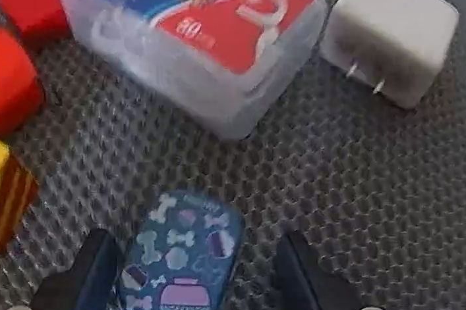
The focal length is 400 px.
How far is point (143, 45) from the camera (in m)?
0.14
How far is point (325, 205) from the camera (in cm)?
14.0
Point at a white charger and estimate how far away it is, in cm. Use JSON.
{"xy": [391, 35], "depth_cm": 14.4}
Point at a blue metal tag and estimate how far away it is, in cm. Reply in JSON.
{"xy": [183, 262], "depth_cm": 10.7}
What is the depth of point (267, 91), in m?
0.14
